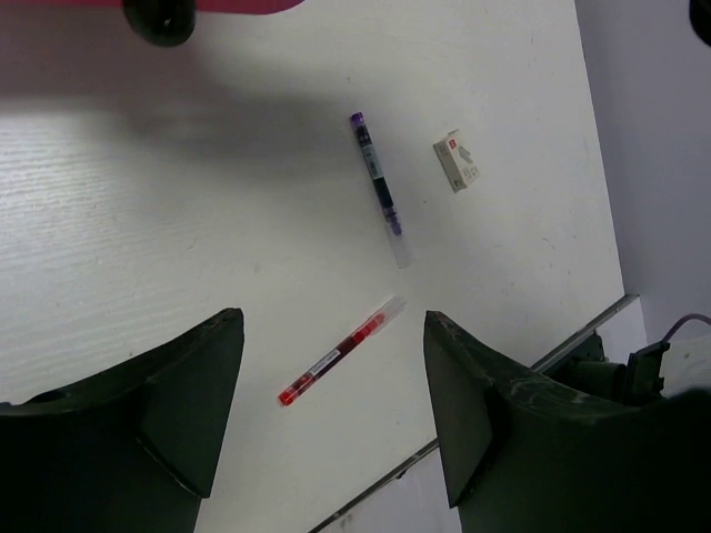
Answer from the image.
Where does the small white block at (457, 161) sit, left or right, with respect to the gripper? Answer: right
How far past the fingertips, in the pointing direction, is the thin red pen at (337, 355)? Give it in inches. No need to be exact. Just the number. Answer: 3
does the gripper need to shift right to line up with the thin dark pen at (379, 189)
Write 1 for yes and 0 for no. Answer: 1
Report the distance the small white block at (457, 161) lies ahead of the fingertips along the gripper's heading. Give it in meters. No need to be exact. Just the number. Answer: 0.28
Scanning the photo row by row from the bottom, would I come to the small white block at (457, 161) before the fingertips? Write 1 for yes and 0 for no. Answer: 0
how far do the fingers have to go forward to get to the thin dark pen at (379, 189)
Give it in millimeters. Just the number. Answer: 219
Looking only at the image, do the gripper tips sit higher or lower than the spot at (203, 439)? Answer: higher
